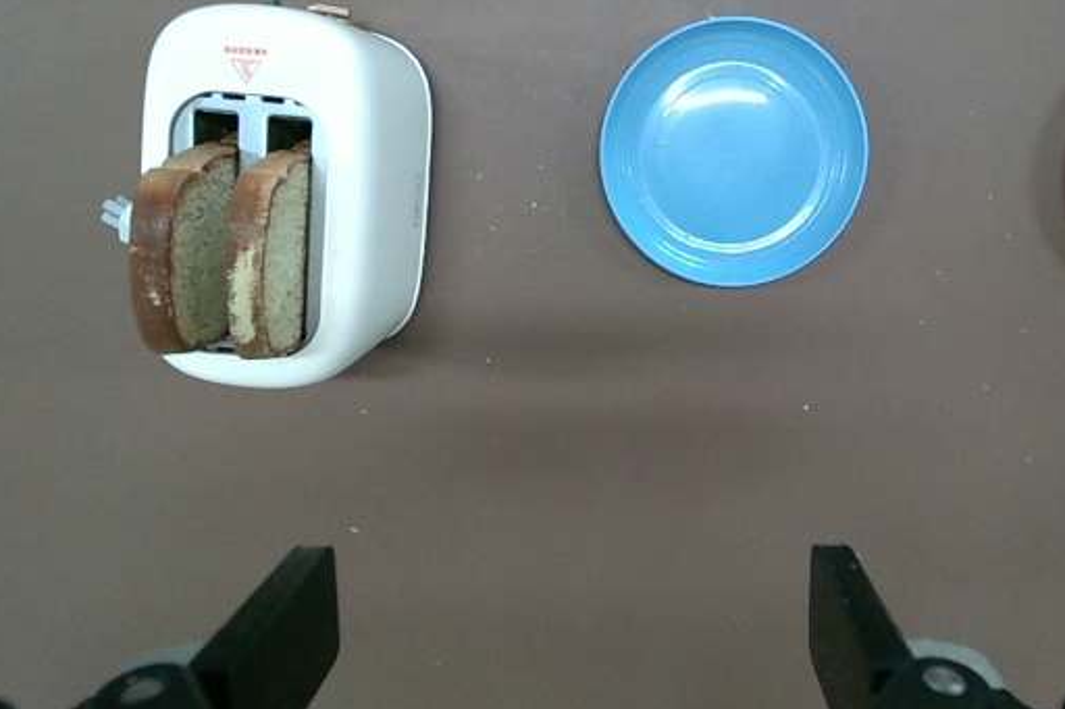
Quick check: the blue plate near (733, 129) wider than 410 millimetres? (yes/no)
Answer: No
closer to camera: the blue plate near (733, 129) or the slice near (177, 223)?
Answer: slice
